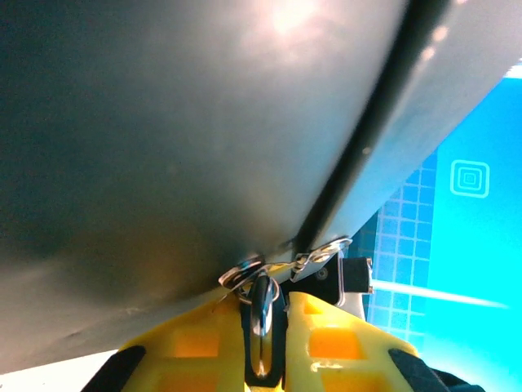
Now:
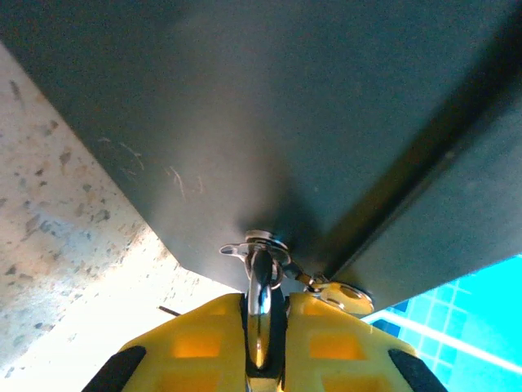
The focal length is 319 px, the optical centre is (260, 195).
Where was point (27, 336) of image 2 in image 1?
out of view
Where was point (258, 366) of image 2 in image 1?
moved
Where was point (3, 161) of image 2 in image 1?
out of view
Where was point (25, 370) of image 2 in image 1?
out of view
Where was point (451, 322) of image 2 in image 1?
[416, 272]
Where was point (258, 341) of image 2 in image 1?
moved
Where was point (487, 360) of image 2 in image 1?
[454, 301]
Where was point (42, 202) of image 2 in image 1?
out of view
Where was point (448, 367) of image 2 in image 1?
[420, 315]
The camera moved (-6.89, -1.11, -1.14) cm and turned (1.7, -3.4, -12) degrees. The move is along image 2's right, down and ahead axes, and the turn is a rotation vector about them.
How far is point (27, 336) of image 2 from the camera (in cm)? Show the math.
In image 1: out of view, so can't triangulate
Estimated depth ≈ 7.1 cm
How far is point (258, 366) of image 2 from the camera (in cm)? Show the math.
In image 1: it moved, so can't triangulate
Estimated depth ≈ 6.6 cm
